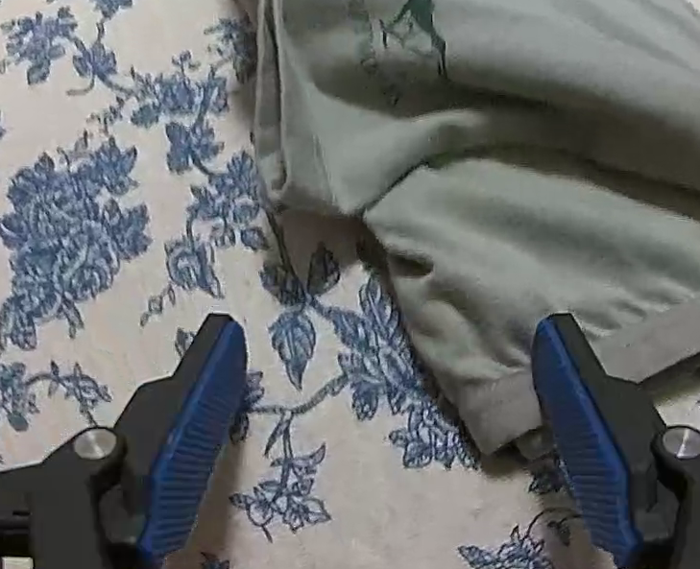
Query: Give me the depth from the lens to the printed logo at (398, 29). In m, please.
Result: 0.153
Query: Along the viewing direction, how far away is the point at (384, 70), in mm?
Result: 154
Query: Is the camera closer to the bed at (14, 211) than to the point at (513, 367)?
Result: nope
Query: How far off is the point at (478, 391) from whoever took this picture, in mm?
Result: 122
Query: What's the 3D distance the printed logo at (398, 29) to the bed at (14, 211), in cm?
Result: 12.6
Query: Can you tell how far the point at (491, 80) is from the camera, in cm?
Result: 14.7
